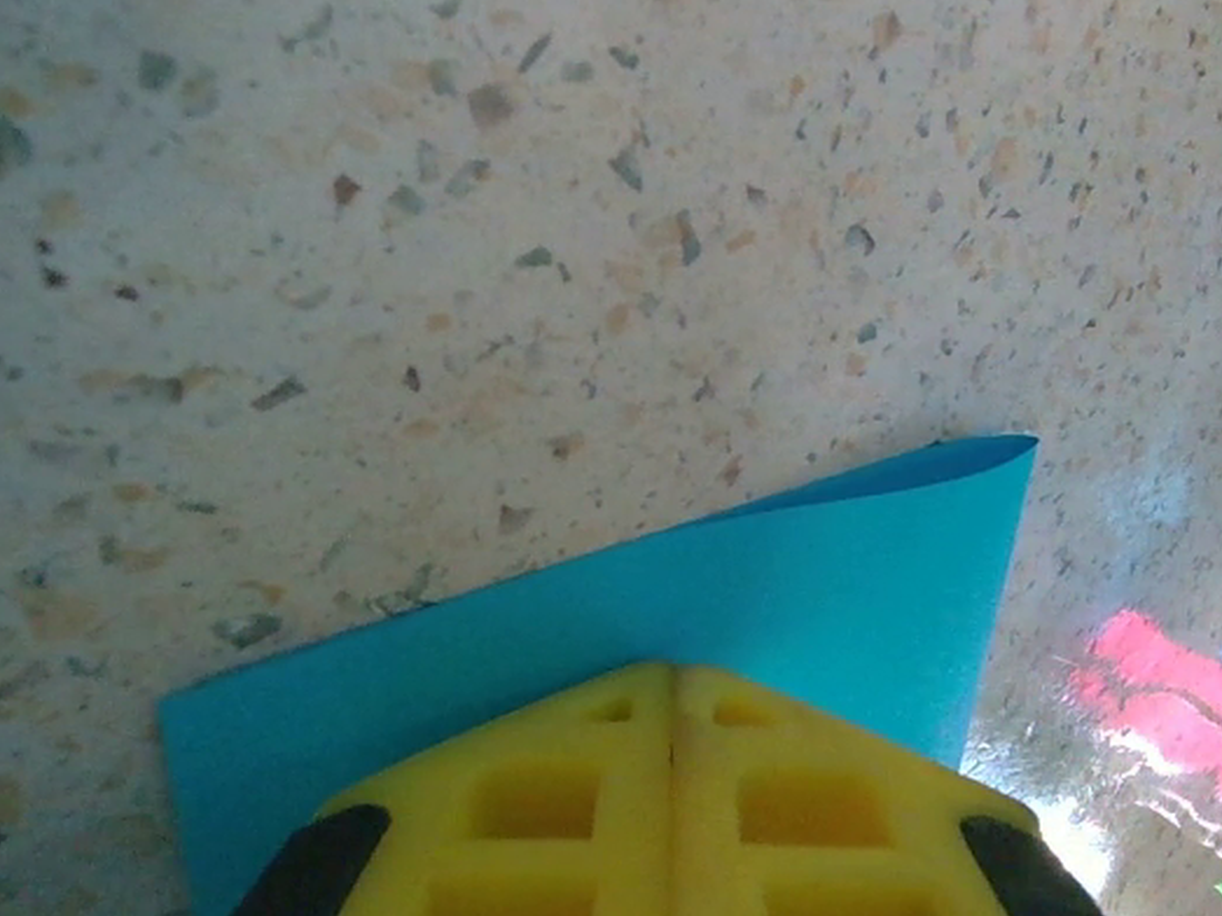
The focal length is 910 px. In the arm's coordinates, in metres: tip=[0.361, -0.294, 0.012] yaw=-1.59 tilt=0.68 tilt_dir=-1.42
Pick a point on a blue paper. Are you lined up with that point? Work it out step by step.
Blue paper: pixel (842, 592)
Going straight down, the gripper lands at: (662, 707)
Gap right in the picture ≈ 0.025 m
Gap up in the picture ≈ 0.004 m
Picture right, in the arm's axes = (cos(yaw), sin(yaw)) = (cos(-1.59), sin(-1.59)) = (-0.019, -1.000)
Picture up, in the arm's axes = (-sin(yaw), cos(yaw)) = (1.000, -0.019)
Move = gap right × picture right + gap up × picture up = 0.025 × (-0.019, -1.000) + 0.004 × (1.000, -0.019) = (0.004, -0.025) m
Goal = tip + move = (0.361, -0.294) + (0.004, -0.025) = (0.365, -0.319) m
Distance to move = √(0.004² + (-0.025)²) = 0.025 m
Lined up (within 0.02 m)? 0.025 ≥ 0.02, so no
